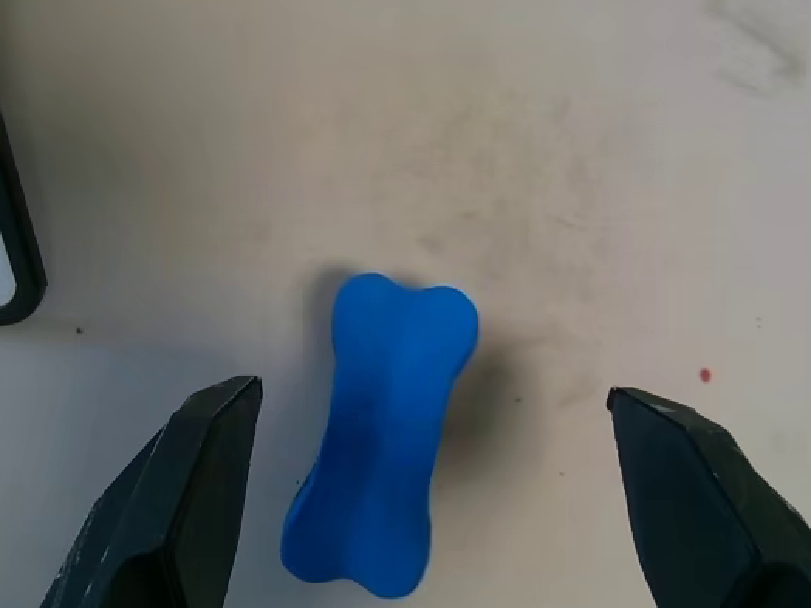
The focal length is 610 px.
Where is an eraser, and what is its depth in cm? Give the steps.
Location: (378, 452)
Opposite edges: (347, 580), (413, 288)
Span in pixels = sqrt((413 - 347)^2 + (580 - 288)^2) = 299 px
Physical span: about 6.1 cm
Distance = focal length * physical span / span in pixels = 610 * 6.1 / 299 = 12.4 cm
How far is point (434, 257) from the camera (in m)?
0.145
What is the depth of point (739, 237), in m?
0.145
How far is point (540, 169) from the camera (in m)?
0.146
